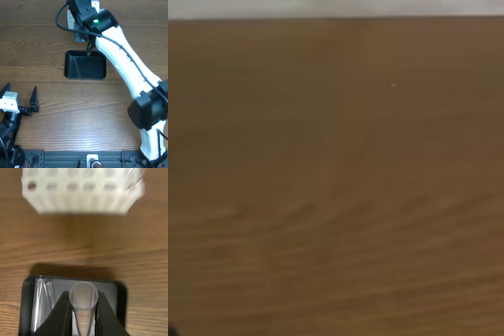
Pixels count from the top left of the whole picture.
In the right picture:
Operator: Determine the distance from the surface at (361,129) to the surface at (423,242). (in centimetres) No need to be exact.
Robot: 12 centimetres
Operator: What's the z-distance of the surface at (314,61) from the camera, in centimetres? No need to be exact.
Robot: 57 centimetres
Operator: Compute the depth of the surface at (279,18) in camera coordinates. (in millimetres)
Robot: 639 millimetres
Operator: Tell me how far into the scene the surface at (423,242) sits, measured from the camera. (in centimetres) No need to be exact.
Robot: 38 centimetres
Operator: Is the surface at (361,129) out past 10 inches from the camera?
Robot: yes
